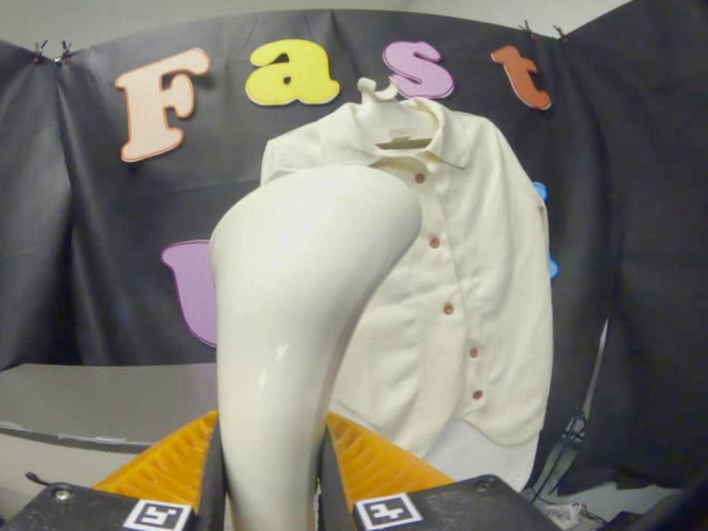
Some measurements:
Input: What is the direct line distance between the white garment steamer near (289, 309) and the spot at (186, 340)?
1) 79.8 centimeters 2) 46.5 centimeters 3) 136.8 centimeters
Output: 1
Input: what depth is the spot at (176, 257) at
1) 176.7 centimeters 2) 267.8 centimeters 3) 116.6 centimeters 4) 76.9 centimeters
Output: 4
Input: Under 4.6 centimeters from the camera, the white garment steamer near (289, 309)?
1) No 2) Yes
Output: 1
Input: Does the cream button-up shirt near (477, 287) appear closer to the camera than the spot at (46, 108) in this picture?
1) No 2) Yes
Output: 2
